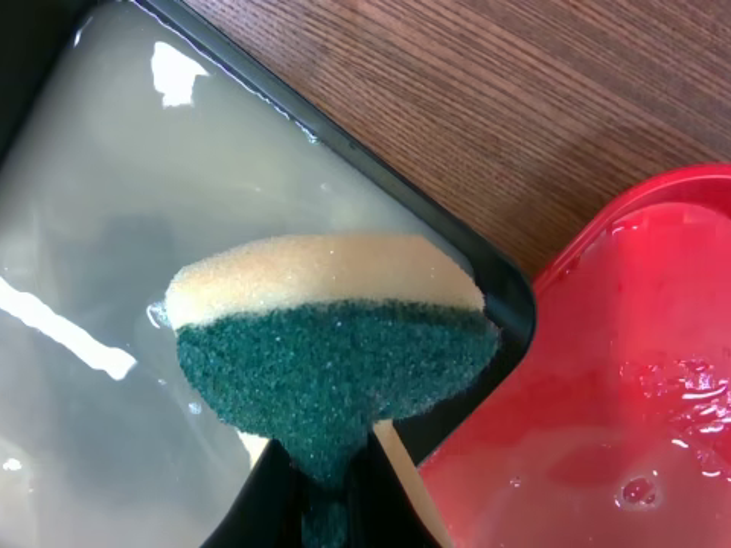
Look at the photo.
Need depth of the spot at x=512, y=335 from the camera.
Roughly 16.0cm
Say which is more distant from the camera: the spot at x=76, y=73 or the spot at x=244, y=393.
The spot at x=76, y=73
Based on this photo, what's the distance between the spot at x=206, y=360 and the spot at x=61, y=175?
Roughly 14.1cm
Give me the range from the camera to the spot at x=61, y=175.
Roughly 17.3cm
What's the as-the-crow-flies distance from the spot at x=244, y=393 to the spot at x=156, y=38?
Roughly 14.3cm
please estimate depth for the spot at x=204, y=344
Roughly 7.3cm
